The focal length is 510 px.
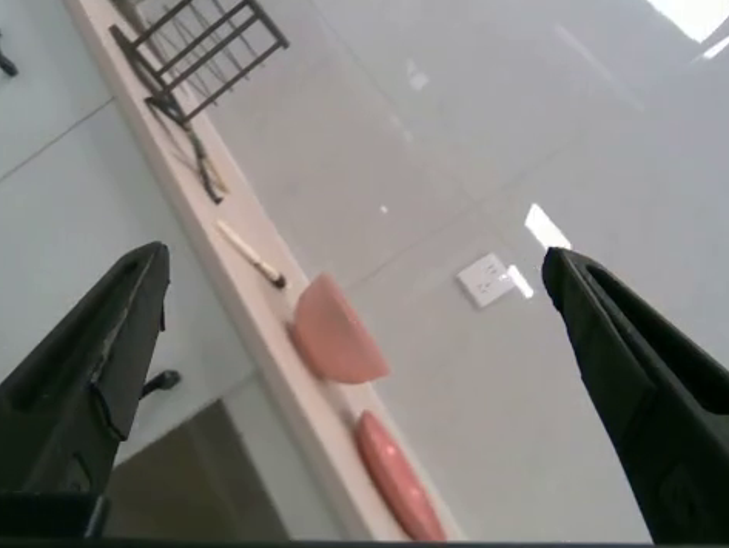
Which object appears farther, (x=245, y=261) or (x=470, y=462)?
(x=470, y=462)

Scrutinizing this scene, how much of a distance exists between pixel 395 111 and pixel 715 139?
0.658 metres

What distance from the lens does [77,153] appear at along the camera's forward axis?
1.947 ft

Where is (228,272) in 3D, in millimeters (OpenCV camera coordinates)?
(-140, -2, 507)

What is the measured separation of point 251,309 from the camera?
50.3 centimetres

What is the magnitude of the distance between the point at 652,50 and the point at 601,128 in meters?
0.213

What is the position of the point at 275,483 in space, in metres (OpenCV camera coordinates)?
(-0.083, 0.191, 0.455)

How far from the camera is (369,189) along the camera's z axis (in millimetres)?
1170

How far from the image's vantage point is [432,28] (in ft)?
4.099

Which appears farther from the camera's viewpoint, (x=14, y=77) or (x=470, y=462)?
(x=470, y=462)

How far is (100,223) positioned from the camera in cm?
55.9

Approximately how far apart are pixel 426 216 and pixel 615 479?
615mm

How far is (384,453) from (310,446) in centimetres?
13.1

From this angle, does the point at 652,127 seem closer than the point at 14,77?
No

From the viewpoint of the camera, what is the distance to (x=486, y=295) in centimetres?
106.4

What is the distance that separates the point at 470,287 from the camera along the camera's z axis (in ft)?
3.523

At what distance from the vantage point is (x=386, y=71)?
124.2 cm

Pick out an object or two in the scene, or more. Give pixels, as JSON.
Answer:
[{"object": "ladle", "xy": [199, 152]}]
